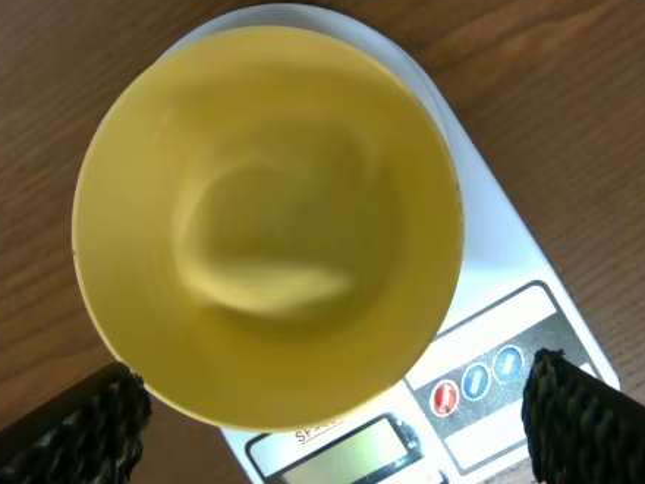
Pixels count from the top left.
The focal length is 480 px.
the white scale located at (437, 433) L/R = Right
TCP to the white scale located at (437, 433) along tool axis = 6.4 cm
